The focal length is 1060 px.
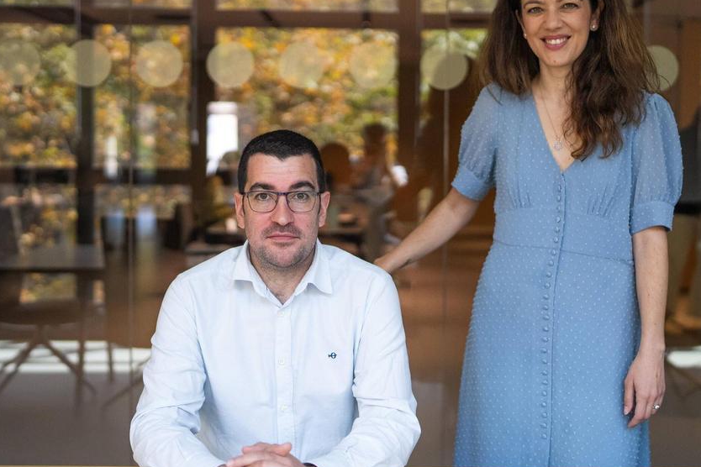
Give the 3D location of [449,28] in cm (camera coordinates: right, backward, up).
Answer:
(50, -534, 103)

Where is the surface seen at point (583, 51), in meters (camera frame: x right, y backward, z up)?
(0.61, -2.73, 0.47)

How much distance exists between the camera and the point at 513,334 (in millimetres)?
2721

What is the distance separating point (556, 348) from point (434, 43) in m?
2.96

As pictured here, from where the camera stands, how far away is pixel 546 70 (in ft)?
9.04

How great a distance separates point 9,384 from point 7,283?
1.75ft

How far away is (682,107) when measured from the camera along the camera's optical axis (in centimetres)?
537

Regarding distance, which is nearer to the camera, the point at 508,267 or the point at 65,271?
the point at 508,267

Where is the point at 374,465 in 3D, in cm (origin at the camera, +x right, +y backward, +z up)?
(4, -192, -42)

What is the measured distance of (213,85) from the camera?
17.6ft

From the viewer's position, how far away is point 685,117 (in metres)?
5.37

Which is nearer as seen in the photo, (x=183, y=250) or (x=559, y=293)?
(x=559, y=293)

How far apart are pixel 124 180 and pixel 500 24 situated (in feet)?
9.96

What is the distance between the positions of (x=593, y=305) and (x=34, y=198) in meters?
3.59

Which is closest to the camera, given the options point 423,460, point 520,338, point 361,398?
point 361,398

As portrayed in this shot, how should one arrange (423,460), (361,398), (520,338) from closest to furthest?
(361,398), (520,338), (423,460)

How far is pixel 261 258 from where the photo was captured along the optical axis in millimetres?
2345

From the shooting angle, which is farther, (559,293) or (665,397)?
(665,397)

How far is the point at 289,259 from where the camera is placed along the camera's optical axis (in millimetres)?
2321

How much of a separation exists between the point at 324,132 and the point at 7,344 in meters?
1.99

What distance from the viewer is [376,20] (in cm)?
535

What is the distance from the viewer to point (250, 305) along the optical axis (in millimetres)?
2380

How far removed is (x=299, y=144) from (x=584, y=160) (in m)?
0.78
